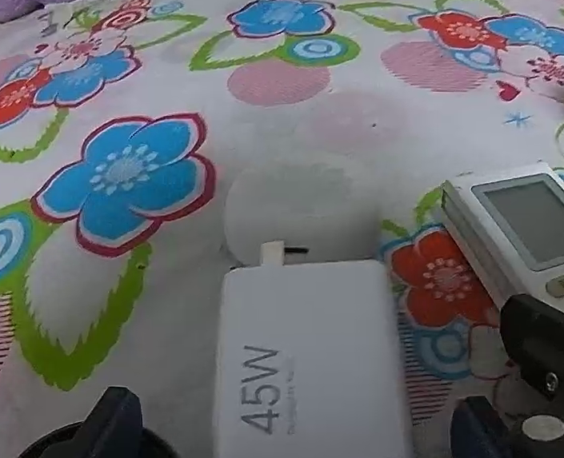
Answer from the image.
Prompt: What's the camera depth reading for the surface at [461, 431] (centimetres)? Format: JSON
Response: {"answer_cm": 9.8}

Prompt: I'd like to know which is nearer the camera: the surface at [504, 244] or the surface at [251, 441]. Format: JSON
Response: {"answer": "surface at [251, 441]"}

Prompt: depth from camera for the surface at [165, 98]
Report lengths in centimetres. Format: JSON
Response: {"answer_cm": 25.2}

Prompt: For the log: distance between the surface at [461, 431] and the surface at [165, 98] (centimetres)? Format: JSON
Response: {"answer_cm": 21.8}

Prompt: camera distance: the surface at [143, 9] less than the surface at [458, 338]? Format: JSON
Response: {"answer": false}

